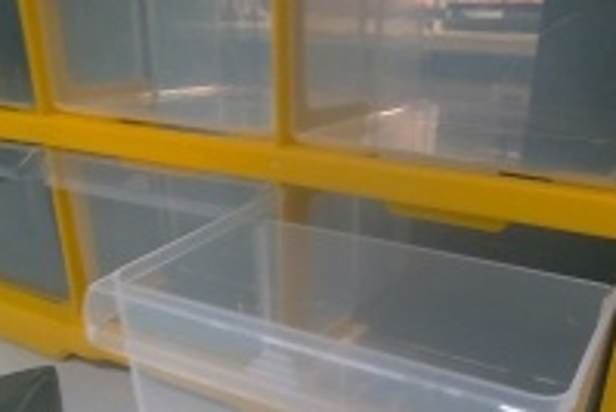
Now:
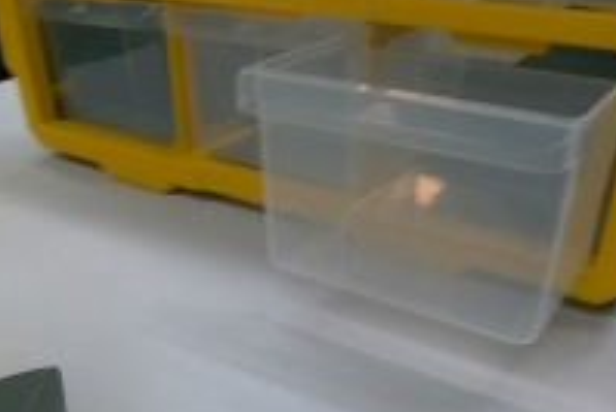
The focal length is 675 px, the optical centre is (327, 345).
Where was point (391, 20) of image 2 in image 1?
[310, 184]
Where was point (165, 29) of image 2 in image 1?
[48, 180]
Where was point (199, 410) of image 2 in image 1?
out of view
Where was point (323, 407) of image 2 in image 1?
out of view
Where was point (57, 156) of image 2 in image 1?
out of view
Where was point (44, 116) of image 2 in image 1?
out of view
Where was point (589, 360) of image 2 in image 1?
out of view
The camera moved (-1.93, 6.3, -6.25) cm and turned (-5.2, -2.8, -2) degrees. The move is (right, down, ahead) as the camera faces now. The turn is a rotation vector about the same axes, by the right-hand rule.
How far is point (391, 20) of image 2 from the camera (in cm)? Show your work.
Same point in image 1: (310, 184)
Lens distortion: small
With the camera's turn undone = (310, 184) rotated by (5.2, 2.8, 2) degrees = (350, 118)
Parallax in y = 118 - 20 = 98 px
Pixels from centre = 118 - 345 = -227 px
Depth = (focal length × move down - pixels from centre × move ahead) / parallax = (675 × 6.3 - (-227) × (-6.25)) / 98 = (4252.5 - 1418.75) / 98 = 2833.75 / 98 = 28.9 cm
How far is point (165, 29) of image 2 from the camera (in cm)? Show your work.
Same point in image 1: (48, 180)
Lens distortion: small
With the camera's turn undone = (48, 180) rotated by (5.2, 2.8, 2) degrees = (86, 108)
Parallax in x = 86 - 165 = -79 px
Pixels from centre = 86 - 327 = -241 px
Depth = (focal length × move right - pixels from centre × move ahead) / parallax = (675 × (-1.93) - (-241) × (-6.25)) / (-79) = (-1302.75 - 1506.25) / (-79) = -2809 / (-79) = 35.6 cm
